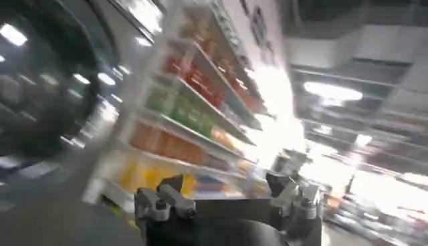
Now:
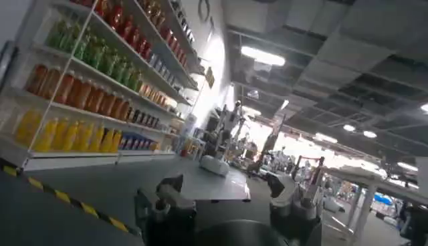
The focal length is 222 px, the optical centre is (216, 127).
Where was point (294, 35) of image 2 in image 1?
[367, 67]
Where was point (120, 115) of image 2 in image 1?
[195, 160]
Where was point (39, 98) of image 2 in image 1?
[138, 150]
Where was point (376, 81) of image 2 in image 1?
out of view
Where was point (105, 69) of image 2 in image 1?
[185, 121]
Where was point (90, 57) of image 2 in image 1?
[175, 113]
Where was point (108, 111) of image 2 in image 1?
[186, 157]
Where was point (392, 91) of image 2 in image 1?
out of view
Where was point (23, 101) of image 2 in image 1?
[125, 152]
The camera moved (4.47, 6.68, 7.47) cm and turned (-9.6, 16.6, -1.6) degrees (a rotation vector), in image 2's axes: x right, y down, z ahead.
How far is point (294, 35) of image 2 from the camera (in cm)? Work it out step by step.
Same point in image 1: (367, 67)
Lens distortion: small
Corrected for the turn = (367, 67) rotated by (9.6, -16.6, 1.6) degrees = (294, 39)
Shift in y = 39 − 35 = 4 px, too small to triangulate
Estimated depth ≈ 495.2 cm
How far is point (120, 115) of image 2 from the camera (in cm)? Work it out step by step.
Same point in image 1: (195, 160)
Lens distortion: small
Corrected for the turn = (195, 160) rotated by (9.6, -16.6, 1.6) degrees = (126, 122)
Shift in y = 122 − 115 = 7 px, too small to triangulate
Estimated depth ≈ 208.0 cm
